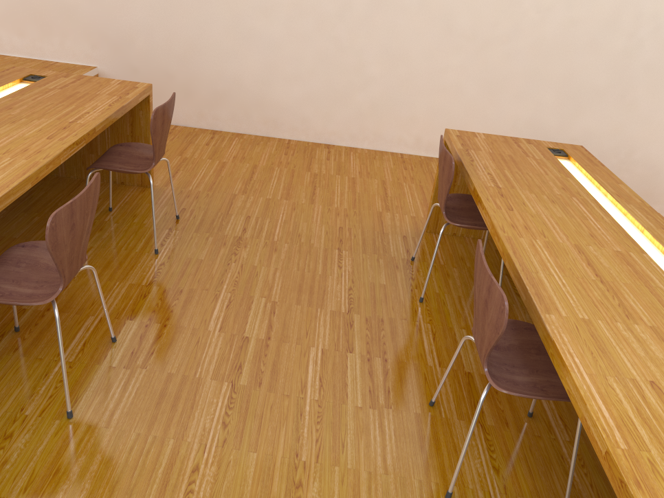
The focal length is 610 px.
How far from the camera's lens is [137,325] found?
94.5 inches

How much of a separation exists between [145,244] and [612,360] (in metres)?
2.21

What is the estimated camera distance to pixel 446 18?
437 centimetres

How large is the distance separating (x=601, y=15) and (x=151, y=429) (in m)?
4.12

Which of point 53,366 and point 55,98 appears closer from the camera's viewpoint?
point 53,366

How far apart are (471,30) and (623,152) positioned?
157 cm

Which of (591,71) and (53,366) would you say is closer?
(53,366)

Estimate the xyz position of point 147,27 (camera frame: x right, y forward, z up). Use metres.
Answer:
(-1.34, 4.45, 1.62)

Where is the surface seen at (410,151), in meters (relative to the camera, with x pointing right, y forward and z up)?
(0.62, 4.82, 0.77)

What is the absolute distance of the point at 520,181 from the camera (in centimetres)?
265

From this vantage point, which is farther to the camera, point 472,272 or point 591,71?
point 591,71

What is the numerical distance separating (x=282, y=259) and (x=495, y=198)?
43.9 inches

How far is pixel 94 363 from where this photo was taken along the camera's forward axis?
2.17 m

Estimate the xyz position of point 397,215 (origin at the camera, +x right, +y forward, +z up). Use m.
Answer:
(0.40, 3.70, 0.20)

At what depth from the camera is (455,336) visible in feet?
8.53

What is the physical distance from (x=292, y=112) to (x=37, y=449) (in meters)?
3.38

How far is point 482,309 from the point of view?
1713 millimetres

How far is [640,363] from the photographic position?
1.51 m

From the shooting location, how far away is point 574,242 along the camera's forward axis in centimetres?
213

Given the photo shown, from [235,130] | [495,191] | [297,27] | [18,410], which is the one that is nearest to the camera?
[18,410]

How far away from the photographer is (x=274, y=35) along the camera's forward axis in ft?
14.6

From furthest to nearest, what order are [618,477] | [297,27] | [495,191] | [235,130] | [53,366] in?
[235,130]
[297,27]
[495,191]
[53,366]
[618,477]

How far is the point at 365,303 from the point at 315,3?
8.43 ft
